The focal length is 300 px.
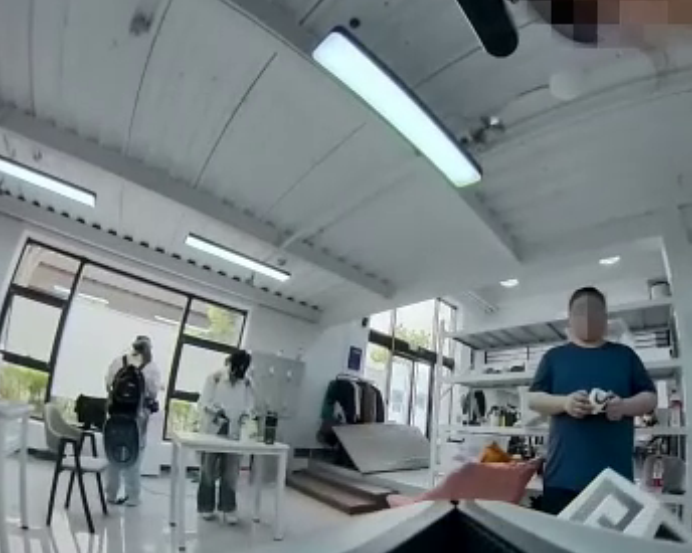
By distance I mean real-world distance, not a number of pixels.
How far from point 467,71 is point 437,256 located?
2.146m

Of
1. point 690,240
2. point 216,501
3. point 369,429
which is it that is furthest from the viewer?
point 369,429

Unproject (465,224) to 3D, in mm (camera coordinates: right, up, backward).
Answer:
(1117, 544, -2811)

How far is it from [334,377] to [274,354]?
1.460 metres

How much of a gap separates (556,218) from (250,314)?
445.8 centimetres

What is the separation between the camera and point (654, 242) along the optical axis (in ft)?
5.771

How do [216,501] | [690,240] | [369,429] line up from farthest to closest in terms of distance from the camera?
[369,429], [216,501], [690,240]

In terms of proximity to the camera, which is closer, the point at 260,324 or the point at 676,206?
the point at 676,206

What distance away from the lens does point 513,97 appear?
1.609m

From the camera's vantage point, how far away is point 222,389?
265.8 cm

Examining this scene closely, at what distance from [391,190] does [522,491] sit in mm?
2448

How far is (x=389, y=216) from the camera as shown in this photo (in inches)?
117.94

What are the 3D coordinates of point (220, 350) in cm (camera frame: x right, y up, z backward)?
(-202.5, -109.0, -483.8)

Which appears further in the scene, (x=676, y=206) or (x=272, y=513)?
(x=272, y=513)

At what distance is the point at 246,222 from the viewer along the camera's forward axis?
3300 millimetres

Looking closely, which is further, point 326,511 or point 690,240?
point 326,511

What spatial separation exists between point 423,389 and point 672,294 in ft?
18.384

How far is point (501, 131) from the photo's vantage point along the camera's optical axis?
144.9 centimetres

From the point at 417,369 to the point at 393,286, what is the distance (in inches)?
109.93

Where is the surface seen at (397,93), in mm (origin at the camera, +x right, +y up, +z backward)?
(203, 932, -1484)

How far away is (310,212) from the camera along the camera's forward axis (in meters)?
3.168

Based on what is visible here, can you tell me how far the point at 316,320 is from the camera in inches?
219.70

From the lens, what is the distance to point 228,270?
4.753 metres
